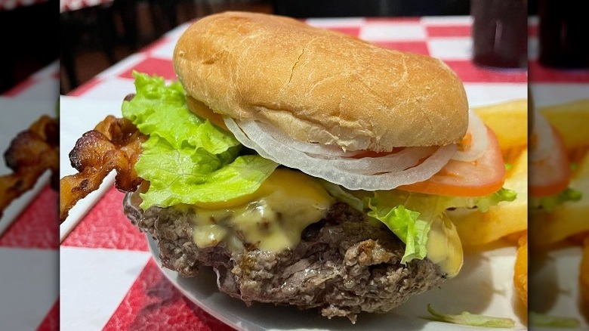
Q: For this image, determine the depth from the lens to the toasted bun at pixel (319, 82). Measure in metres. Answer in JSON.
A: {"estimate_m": 0.296}
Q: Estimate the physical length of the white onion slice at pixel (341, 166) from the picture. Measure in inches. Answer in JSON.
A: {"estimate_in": 3.1}
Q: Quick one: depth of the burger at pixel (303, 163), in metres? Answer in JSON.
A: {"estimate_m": 0.297}
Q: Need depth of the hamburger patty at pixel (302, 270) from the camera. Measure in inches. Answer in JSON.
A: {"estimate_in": 11.7}
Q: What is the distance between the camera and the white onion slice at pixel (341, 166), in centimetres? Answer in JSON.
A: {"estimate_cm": 29.6}
